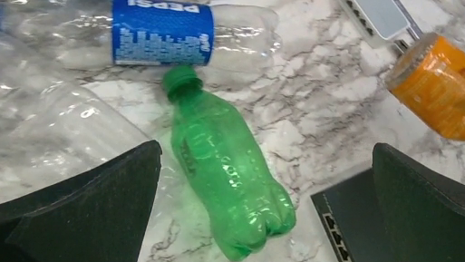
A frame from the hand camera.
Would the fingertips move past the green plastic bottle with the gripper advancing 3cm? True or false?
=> True
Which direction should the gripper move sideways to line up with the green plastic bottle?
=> Left
